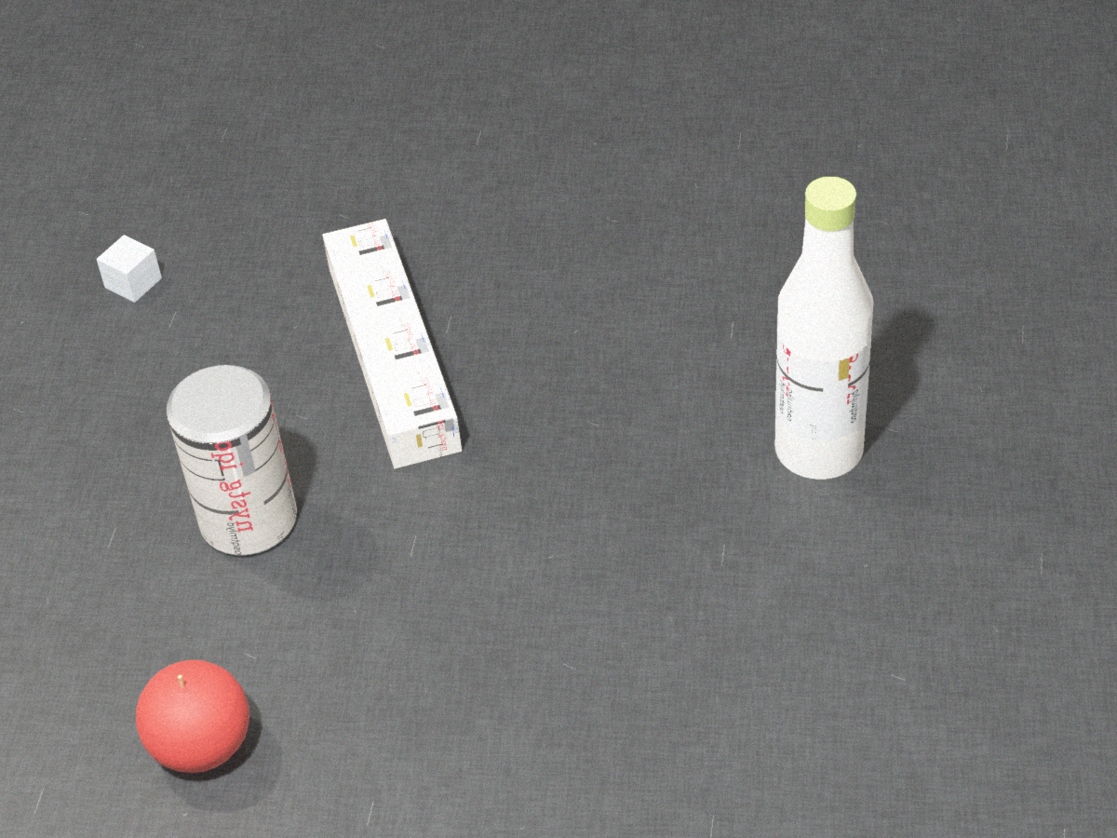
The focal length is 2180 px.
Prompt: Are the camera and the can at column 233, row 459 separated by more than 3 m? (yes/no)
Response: No

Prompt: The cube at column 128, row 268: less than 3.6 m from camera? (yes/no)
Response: Yes

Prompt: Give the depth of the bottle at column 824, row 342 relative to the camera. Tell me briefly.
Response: Depth: 1.36 m.

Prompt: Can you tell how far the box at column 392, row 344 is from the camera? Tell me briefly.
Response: The depth is 1.52 m.

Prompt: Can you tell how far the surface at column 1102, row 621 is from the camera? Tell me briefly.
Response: 1.37 m.

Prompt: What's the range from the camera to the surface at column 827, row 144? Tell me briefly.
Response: Approximately 1.69 m.

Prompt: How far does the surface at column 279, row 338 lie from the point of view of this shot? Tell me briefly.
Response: Looks like 1.58 m.

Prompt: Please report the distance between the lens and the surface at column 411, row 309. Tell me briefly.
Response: Estimated at 1.54 m.

